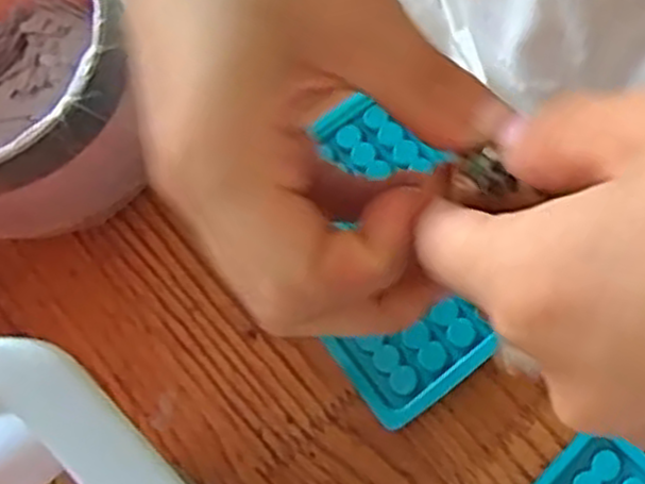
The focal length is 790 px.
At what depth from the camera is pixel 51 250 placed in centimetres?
40.2

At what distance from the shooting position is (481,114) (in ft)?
0.569

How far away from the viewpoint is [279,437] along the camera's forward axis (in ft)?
1.176

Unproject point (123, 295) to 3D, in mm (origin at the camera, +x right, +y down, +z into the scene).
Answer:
(-84, 23, 395)

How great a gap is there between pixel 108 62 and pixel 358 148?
0.159 metres

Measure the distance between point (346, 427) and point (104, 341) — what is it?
0.377ft

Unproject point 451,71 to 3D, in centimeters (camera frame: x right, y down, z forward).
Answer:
(2.9, -3.8, 17.5)

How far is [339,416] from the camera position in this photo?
13.99 inches

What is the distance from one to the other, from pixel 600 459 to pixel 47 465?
0.668 feet

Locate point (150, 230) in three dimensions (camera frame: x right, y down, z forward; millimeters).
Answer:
(-74, -7, 398)

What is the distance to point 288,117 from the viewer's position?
17.2 cm

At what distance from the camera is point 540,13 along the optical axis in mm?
344

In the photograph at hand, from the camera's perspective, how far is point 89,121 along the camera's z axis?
0.335m

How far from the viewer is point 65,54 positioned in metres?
0.398

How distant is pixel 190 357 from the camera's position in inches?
14.81
